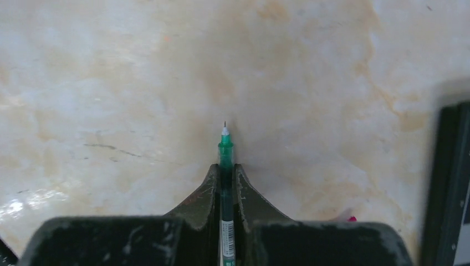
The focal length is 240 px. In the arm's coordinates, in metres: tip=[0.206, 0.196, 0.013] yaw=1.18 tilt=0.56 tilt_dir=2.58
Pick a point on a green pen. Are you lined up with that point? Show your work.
Green pen: pixel (225, 145)
Spot straight below the gripper: (228, 165)
Offset right in the image ≈ -0.002 m
Offset up in the image ≈ 0.015 m
Image right, in the arm's axes = (cos(yaw), sin(yaw)) = (cos(1.18), sin(1.18)) = (0.381, 0.925)
Image up, in the arm's axes = (-sin(yaw), cos(yaw)) = (-0.925, 0.381)
Move = offset right * image right + offset up * image up = -0.002 * (0.381, 0.925) + 0.015 * (-0.925, 0.381) = (-0.015, 0.004) m
Goal = tip + move = (0.206, 0.196) + (-0.015, 0.004) = (0.191, 0.200) m
Distance to move = sqrt((-0.015)^2 + 0.004^2) = 0.016 m
Lined up (within 0.02 m)? 0.016 < 0.02, so yes
